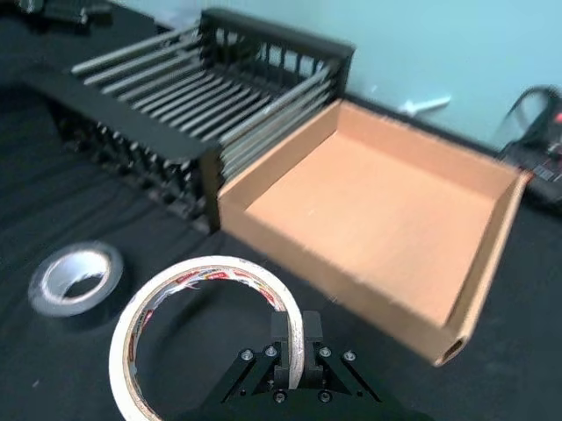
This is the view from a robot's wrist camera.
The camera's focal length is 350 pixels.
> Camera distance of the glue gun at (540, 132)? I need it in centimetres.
33 centimetres
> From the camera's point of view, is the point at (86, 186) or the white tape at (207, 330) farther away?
The point at (86, 186)
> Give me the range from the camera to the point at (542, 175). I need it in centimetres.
32 centimetres
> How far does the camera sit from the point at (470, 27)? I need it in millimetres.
369 millimetres
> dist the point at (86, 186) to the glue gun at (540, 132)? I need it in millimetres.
441 millimetres
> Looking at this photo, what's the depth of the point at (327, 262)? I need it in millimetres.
237 millimetres
